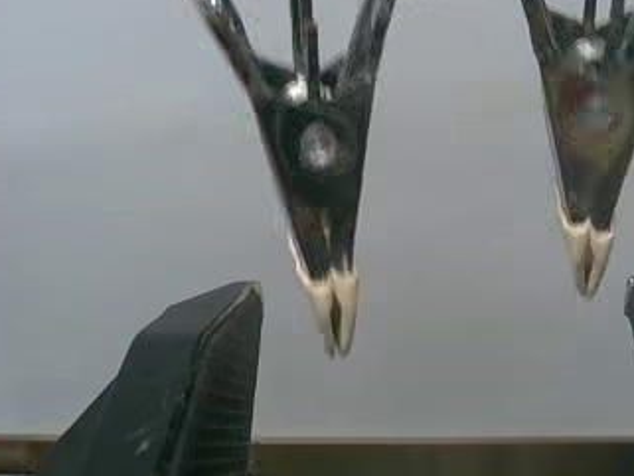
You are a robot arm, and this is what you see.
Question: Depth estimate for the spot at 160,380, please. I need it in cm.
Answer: Its depth is about 7.6 cm.

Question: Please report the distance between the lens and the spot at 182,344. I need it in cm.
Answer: Depth: 8.1 cm.

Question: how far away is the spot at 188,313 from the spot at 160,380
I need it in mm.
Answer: Just about 15 mm.

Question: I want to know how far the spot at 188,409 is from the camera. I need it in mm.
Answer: It's about 73 mm away.

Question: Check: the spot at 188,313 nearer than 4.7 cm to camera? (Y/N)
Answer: N

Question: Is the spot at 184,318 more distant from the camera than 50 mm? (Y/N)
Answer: Y

